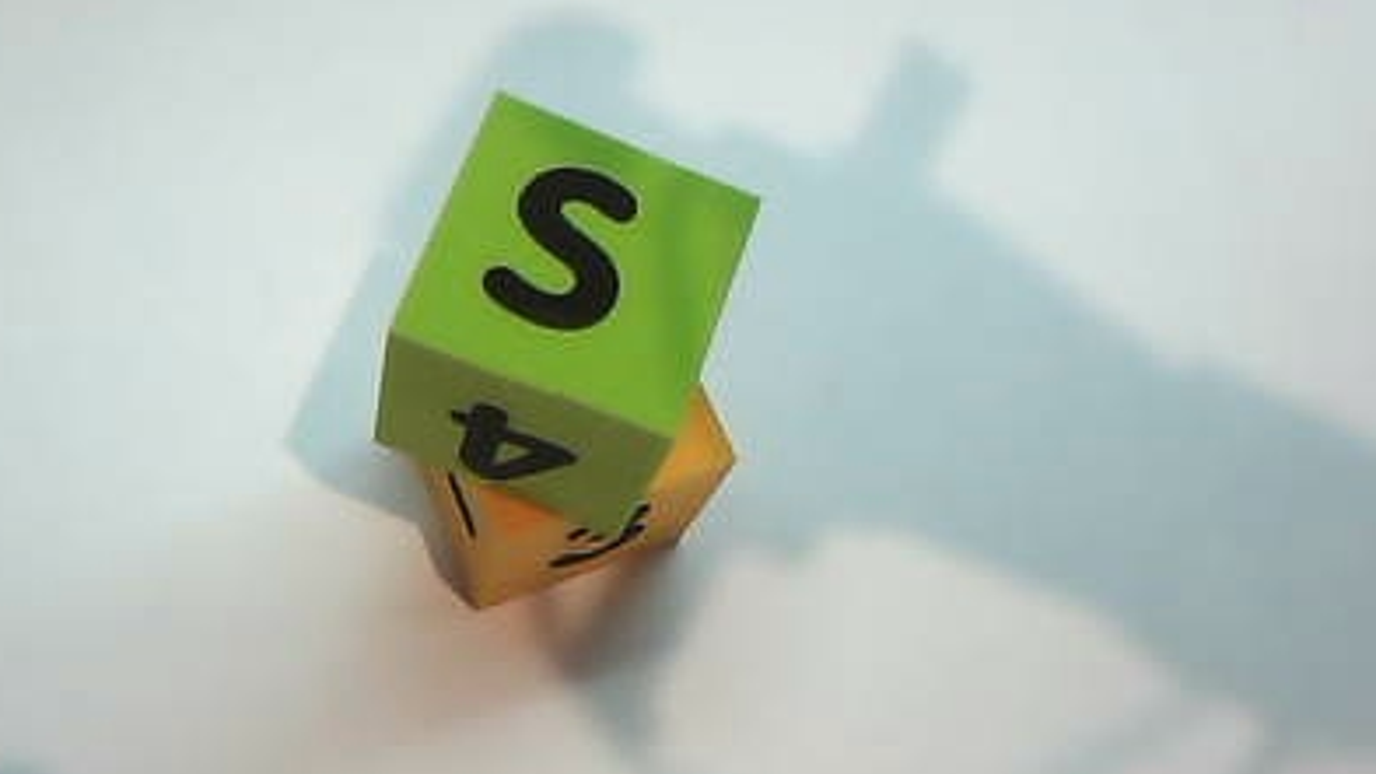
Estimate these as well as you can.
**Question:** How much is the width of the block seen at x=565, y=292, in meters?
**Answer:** 0.051m.

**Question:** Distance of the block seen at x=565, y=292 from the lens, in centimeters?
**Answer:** 26.8cm.

